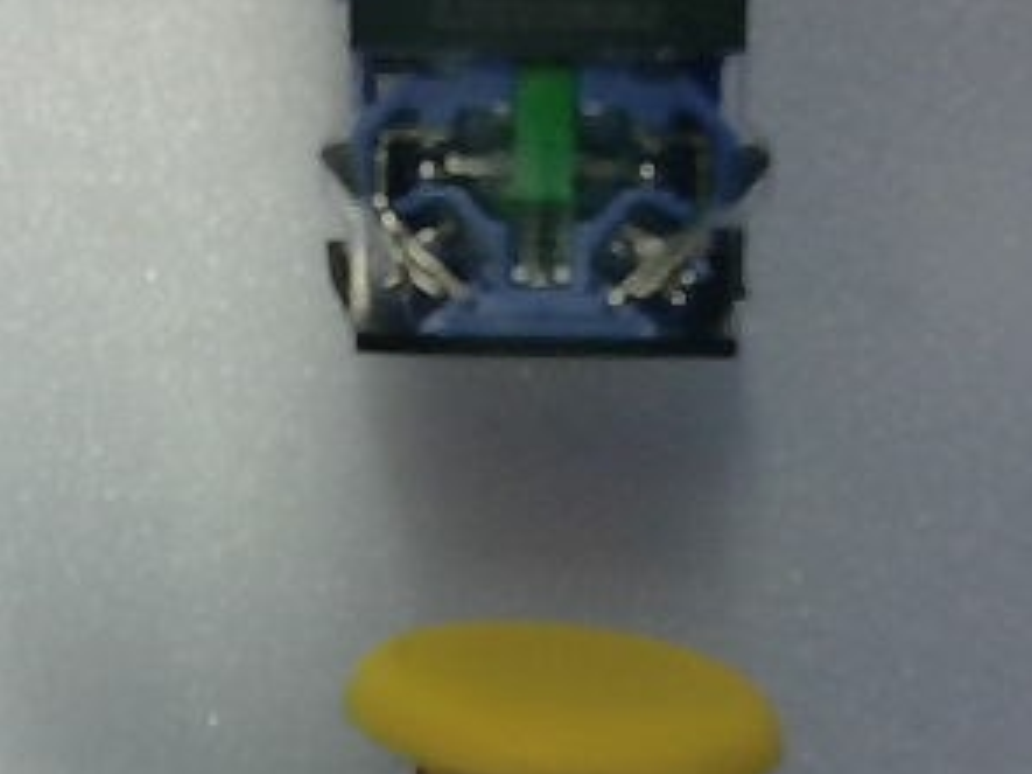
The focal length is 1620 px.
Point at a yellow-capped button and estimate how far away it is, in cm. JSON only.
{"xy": [516, 705], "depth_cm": 14.2}
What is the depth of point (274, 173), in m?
0.164
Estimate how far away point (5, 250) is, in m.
0.165
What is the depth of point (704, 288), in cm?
13.7
